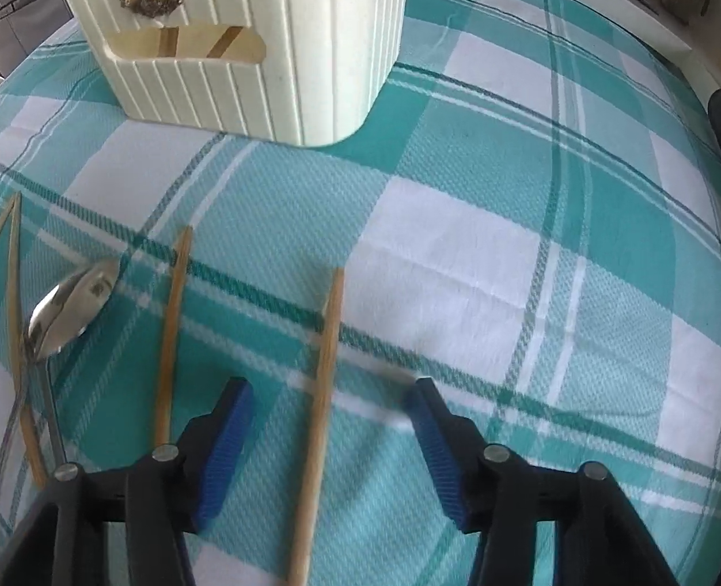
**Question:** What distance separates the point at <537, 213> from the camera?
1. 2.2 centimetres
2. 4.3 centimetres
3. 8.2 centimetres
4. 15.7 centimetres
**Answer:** 4. 15.7 centimetres

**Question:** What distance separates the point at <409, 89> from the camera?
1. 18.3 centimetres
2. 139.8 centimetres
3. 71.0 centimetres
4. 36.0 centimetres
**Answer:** 1. 18.3 centimetres

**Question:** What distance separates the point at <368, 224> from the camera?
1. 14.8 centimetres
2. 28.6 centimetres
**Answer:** 1. 14.8 centimetres

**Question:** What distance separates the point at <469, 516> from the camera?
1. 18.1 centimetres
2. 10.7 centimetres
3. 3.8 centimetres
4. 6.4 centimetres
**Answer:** 4. 6.4 centimetres

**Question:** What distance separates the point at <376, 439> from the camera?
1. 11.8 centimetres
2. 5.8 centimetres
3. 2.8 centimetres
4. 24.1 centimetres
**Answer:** 1. 11.8 centimetres

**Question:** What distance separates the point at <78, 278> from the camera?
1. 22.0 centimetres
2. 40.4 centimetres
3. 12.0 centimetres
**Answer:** 3. 12.0 centimetres

